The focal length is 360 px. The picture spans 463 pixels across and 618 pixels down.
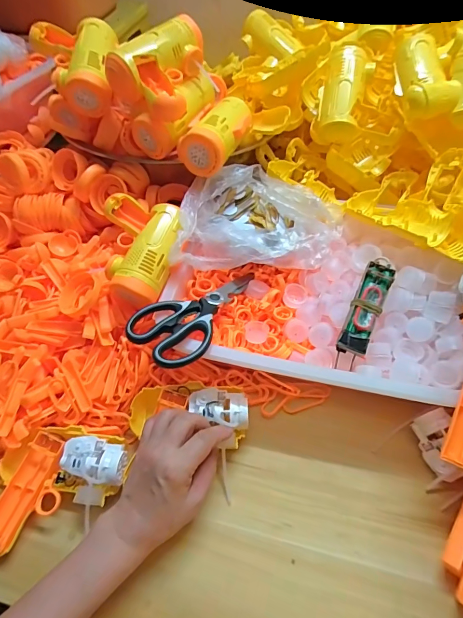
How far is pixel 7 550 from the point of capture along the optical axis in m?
0.36

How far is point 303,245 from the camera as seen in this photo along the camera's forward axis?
0.44m

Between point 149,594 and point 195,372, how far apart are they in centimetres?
22.2

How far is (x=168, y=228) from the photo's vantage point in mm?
448

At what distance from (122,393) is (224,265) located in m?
0.20

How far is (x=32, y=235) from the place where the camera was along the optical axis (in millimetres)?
530

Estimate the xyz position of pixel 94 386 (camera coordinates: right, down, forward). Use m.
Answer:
(-0.162, 0.091, 0.428)

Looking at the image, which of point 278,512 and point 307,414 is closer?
point 278,512

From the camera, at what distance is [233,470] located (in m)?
0.40

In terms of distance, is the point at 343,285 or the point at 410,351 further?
the point at 343,285

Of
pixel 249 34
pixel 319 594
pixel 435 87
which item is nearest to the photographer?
pixel 319 594

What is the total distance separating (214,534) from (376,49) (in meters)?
0.71

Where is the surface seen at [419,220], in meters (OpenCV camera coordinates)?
(0.241, -0.113, 0.463)

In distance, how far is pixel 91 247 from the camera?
0.52 m

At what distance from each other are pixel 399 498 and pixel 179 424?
24.2 centimetres

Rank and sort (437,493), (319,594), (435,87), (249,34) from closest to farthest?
1. (319,594)
2. (437,493)
3. (435,87)
4. (249,34)

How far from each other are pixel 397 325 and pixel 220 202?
28.2 centimetres

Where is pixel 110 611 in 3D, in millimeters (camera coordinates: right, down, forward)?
(-112, 278, 333)

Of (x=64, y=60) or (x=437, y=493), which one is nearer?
(x=437, y=493)

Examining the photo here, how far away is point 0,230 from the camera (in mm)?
560

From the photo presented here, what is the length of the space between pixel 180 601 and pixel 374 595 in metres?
0.18

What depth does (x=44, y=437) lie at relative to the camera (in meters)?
0.40

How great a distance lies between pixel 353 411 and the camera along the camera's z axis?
435 millimetres
